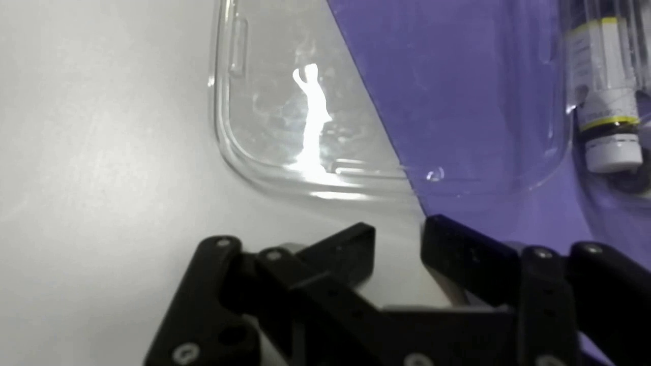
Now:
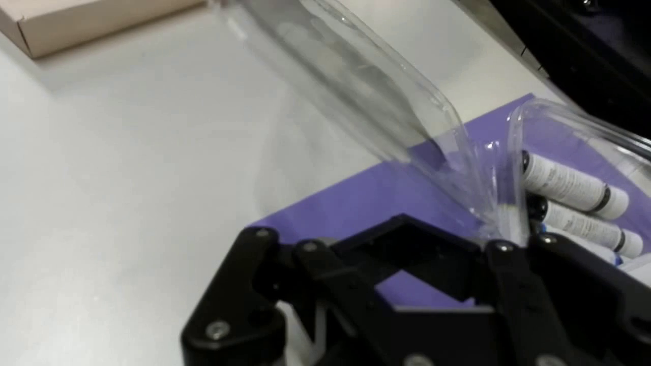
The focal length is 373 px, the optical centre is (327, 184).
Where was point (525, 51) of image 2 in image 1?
out of view
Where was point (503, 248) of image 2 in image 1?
on the gripper
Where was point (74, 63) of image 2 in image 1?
out of view
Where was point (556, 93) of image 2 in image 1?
out of view
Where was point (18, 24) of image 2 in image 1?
out of view
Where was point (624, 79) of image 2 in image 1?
out of view
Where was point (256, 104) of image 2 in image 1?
out of view
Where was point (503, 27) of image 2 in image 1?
out of view
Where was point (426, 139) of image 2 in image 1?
out of view
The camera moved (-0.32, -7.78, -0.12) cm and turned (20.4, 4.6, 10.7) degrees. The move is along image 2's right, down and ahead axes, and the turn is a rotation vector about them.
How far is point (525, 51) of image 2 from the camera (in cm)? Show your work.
Same point in image 1: out of view, so can't triangulate
Depth by eye ≈ 44.0 cm
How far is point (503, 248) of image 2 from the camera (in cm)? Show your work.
Same point in image 1: it moves with the camera, so can't triangulate
Depth by eye ≈ 12.2 cm
